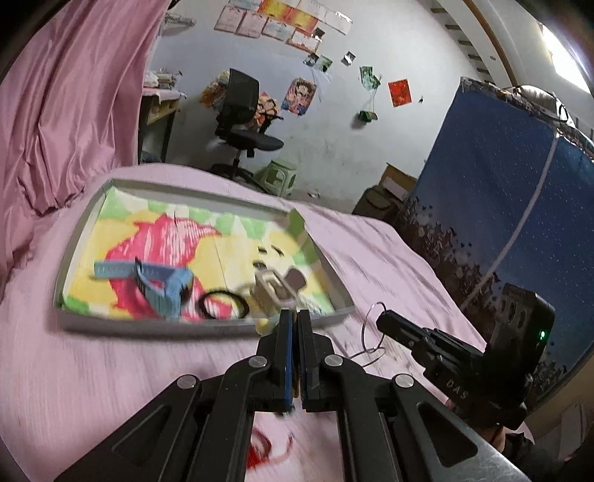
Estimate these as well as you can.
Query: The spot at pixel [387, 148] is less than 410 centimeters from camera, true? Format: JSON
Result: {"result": true}
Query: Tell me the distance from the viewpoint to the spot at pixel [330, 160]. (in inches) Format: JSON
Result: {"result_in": 90.3}
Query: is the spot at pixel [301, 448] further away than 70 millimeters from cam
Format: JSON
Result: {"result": true}
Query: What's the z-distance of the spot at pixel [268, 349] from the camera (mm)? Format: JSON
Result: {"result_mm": 90}
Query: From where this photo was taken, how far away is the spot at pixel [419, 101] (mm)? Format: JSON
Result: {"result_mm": 2036}
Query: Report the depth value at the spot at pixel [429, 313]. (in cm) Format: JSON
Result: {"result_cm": 43.4}
